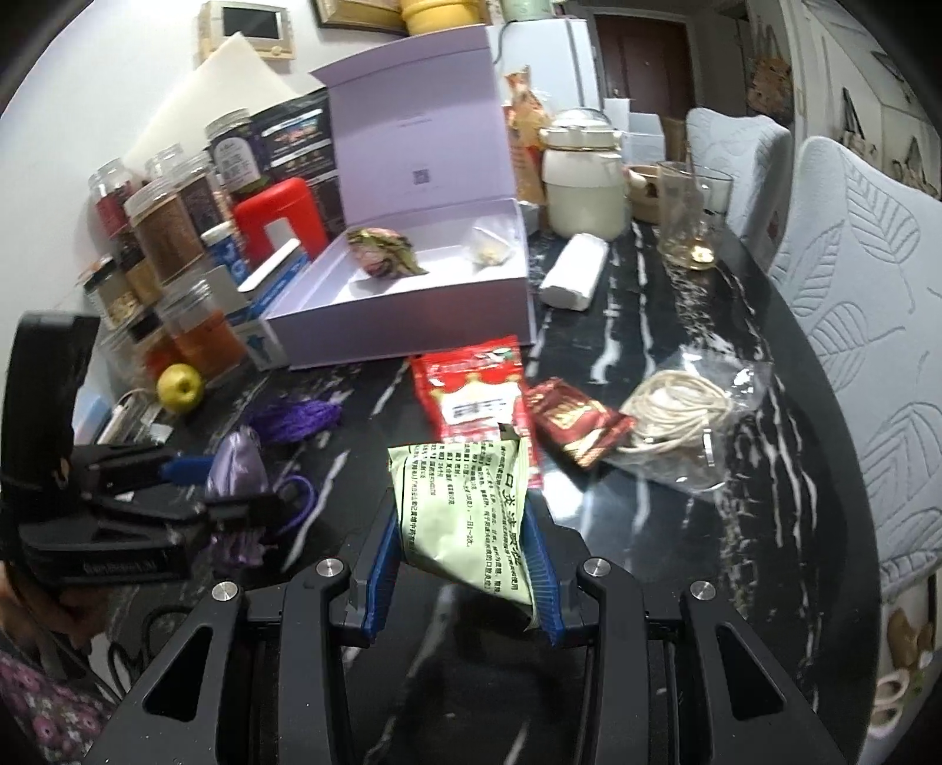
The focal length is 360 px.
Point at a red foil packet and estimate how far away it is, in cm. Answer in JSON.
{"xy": [471, 395], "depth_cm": 20.5}
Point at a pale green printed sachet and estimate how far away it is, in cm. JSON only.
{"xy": [465, 517], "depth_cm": 10.8}
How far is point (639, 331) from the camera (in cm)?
26.3
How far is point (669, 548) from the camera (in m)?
0.15
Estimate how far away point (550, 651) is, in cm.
12.8
